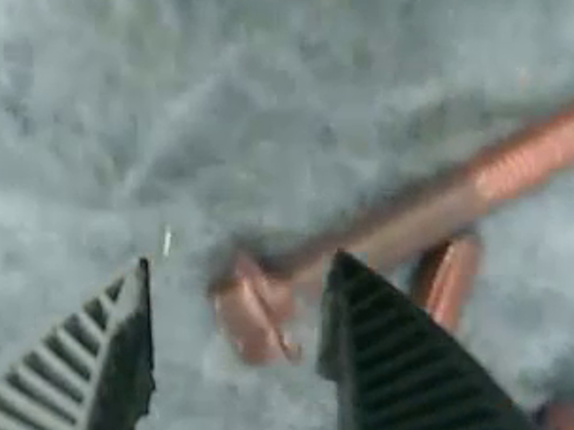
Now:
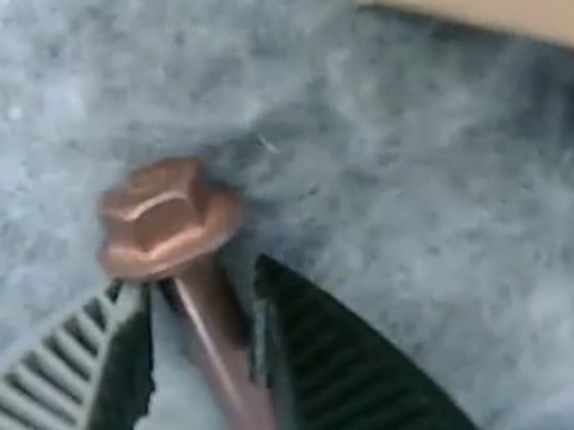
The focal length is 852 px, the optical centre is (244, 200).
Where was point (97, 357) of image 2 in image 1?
on the gripper
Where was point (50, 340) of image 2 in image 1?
on the gripper
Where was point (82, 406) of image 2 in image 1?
on the gripper
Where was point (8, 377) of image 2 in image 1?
on the gripper
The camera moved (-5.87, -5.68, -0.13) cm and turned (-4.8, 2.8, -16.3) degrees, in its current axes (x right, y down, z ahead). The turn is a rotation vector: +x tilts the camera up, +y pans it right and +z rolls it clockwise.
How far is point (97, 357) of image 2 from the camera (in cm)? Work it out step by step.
In image 1: it moves with the camera, so can't triangulate
Depth by eye ~ 10.5 cm
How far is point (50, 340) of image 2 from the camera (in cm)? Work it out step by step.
In image 1: it moves with the camera, so can't triangulate
Depth by eye ~ 10.8 cm
